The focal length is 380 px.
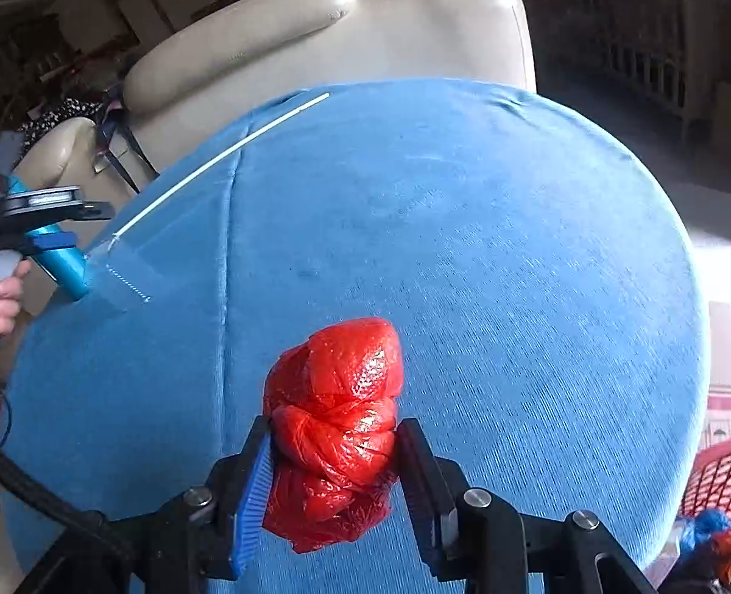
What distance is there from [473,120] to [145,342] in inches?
17.42

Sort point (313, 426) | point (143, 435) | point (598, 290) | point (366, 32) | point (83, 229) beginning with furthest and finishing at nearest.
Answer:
point (83, 229), point (366, 32), point (143, 435), point (598, 290), point (313, 426)

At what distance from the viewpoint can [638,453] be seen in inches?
5.62

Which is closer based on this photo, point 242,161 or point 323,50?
point 242,161

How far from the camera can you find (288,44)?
1.975 ft

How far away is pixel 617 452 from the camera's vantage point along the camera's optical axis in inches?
5.82

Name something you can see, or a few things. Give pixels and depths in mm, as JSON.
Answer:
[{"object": "blue cup", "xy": [64, 269], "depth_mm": 410}, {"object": "blue cloth", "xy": [479, 263], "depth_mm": 259}, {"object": "crumpled red plastic bag", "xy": [335, 379], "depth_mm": 109}]

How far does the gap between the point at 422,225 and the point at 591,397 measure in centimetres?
18.8

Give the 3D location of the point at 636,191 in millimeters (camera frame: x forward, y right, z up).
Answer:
(260, 243, 98)

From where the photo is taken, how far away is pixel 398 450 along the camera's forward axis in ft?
0.340

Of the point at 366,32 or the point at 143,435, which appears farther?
the point at 366,32

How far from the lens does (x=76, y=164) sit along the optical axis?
66.7 centimetres

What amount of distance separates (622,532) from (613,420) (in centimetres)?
6.1

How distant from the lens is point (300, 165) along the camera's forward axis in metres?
0.452

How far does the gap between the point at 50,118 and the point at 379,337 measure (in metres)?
1.080

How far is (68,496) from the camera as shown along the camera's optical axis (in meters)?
0.213

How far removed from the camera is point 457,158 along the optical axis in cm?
36.0

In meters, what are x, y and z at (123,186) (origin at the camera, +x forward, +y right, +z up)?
(0.725, -0.561, 0.275)
